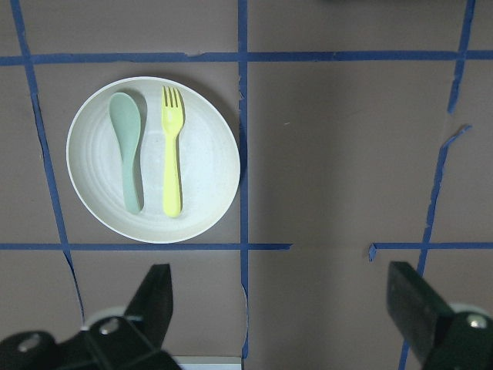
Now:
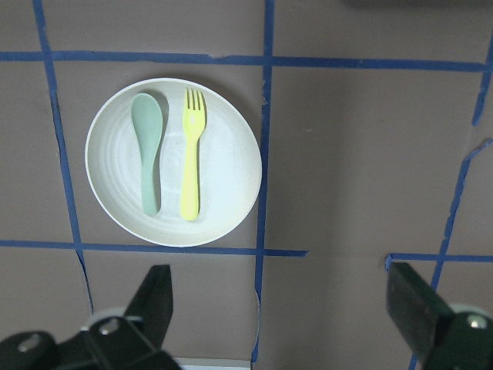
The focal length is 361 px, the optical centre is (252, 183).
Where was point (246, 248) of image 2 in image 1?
[230, 243]
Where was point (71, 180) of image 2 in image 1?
[55, 181]
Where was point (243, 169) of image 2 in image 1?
[223, 165]
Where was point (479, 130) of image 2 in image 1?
[455, 117]
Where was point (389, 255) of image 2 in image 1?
[372, 245]
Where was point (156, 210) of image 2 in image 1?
[139, 208]
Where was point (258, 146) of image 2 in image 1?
[236, 140]
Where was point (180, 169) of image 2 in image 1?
[162, 167]
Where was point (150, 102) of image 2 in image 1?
[127, 101]
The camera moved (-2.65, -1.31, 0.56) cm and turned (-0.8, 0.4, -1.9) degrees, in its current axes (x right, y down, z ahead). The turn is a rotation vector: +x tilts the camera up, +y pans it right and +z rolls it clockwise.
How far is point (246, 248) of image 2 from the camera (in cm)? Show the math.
Match in image 1: (230, 243)
Lens distortion: small
With the camera's turn undone = (230, 243) rotated by (0.8, -0.4, 1.9) degrees = (226, 237)
Disparity in x = 226 - 246 = -20 px
Pixels from centre = 226 - 252 = -26 px
Depth = (focal length × move right - pixels from centre × move ahead) / disparity = (361 × (-2.65) - (-26) × 0.56) / (-20) = (-956.65 - (-14.56)) / (-20) = -942.09 / (-20) = 47.1 cm
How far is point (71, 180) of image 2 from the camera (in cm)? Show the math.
Match in image 1: (55, 181)
Lens distortion: small
With the camera's turn undone = (55, 181) rotated by (0.8, -0.4, 1.9) degrees = (52, 169)
Disparity in x = 52 - 71 = -19 px
Pixels from centre = 52 - 252 = -200 px
Depth = (focal length × move right - pixels from centre × move ahead) / disparity = (361 × (-2.65) - (-200) × 0.56) / (-19) = (-956.65 - (-112)) / (-19) = -844.65 / (-19) = 44.5 cm
